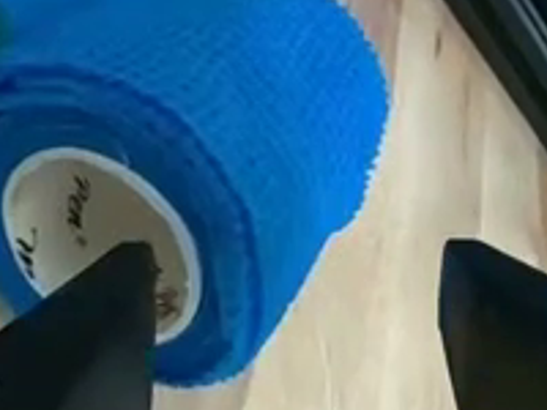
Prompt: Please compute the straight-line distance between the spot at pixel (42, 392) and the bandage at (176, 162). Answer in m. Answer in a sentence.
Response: Taking depth into account, the spot at pixel (42, 392) and the bandage at (176, 162) are 0.052 m apart.

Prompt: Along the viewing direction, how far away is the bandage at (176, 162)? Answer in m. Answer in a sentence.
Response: The bandage at (176, 162) lies at roughly 0.115 m from the camera.

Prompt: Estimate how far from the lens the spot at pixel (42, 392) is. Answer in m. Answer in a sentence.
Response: Measured from the camera, the spot at pixel (42, 392) is 0.066 m away.

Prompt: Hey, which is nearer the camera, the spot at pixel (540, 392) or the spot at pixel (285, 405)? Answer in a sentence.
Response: Comparing how far the spot at pixel (540, 392) and the spot at pixel (285, 405) are from the camera, the nearer is the spot at pixel (540, 392).

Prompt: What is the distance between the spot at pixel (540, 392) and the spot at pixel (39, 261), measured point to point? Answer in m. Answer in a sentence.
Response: The spot at pixel (540, 392) and the spot at pixel (39, 261) sit about 0.076 m from each other.

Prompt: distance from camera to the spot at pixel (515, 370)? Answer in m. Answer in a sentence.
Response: From the viewpoint of this photo, the spot at pixel (515, 370) is 0.085 m away.

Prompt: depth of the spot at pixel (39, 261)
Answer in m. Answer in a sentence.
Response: Relative to the camera, the spot at pixel (39, 261) sits at a depth of 0.130 m.

